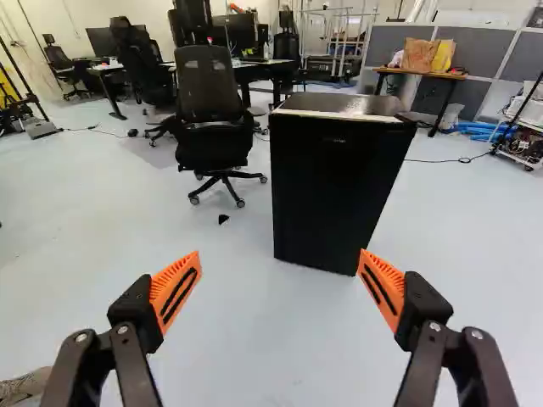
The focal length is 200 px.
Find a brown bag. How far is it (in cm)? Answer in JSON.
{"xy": [419, 51], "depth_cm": 219.8}
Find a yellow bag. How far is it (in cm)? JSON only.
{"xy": [442, 59], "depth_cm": 223.0}
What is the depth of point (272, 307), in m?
0.96
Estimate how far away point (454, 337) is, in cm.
10.4
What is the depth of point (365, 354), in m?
0.81
